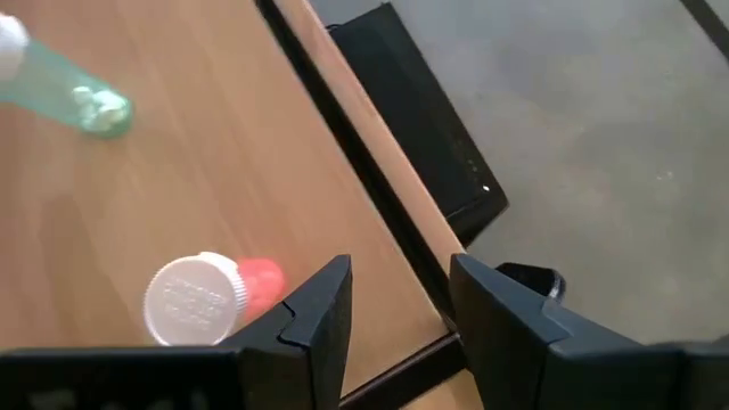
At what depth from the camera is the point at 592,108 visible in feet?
3.860

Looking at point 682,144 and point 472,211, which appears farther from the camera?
point 682,144

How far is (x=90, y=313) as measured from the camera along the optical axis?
16.0 cm

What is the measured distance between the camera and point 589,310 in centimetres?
109.8

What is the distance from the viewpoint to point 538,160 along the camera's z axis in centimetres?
115.0

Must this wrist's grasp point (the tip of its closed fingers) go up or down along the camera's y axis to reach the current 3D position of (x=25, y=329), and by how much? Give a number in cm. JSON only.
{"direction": "down", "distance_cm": 3.5}

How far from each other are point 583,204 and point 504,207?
62.1 centimetres

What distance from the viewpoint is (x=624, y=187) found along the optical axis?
1147mm

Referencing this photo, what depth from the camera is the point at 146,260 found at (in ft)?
0.532

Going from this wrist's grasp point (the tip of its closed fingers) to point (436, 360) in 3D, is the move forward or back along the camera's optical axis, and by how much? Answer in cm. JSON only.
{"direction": "forward", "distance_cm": 4.1}

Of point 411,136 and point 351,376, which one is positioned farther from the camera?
point 411,136

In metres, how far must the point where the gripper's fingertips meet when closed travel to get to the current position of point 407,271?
0.053

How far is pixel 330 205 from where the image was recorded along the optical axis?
0.541 feet

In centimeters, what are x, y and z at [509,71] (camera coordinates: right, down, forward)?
(44.5, -43.2, 118.4)

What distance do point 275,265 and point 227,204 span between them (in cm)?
3.5

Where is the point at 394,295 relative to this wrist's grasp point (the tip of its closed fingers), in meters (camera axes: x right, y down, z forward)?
(0.000, 0.020, 0.050)

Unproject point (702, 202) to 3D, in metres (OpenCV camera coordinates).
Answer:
(1.038, -0.010, 1.149)

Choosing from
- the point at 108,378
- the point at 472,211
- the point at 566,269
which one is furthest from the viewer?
the point at 566,269

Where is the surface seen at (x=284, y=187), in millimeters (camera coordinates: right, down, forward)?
(-39, -8, 166)

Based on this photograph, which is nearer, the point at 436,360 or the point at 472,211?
the point at 436,360

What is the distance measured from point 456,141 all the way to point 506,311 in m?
0.636

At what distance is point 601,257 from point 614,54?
0.669m

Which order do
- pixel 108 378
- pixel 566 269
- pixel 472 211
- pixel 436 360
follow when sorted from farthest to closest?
pixel 566 269, pixel 472 211, pixel 436 360, pixel 108 378

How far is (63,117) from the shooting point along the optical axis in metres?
0.148

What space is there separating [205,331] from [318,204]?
0.078 m

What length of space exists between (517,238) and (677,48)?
0.847 metres

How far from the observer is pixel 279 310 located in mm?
71
